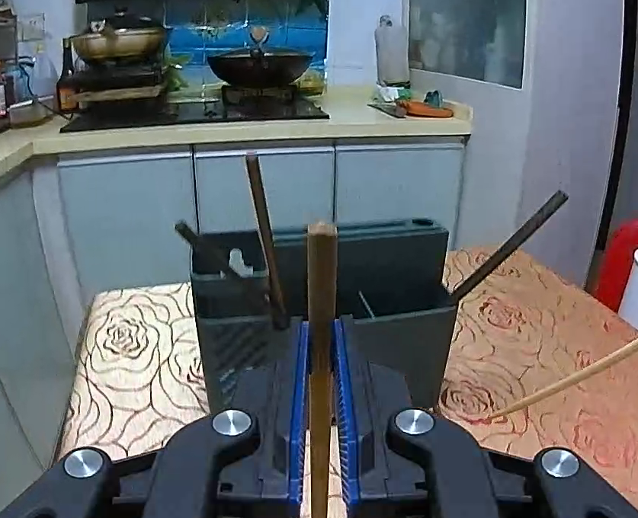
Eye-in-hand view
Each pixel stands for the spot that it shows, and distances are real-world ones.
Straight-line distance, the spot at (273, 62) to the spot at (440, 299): 1.0 m.
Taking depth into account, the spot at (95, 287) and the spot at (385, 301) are 1.1 m apart.
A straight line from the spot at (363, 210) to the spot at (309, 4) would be 0.8 m long.
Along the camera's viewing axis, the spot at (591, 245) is 1.2 m out.
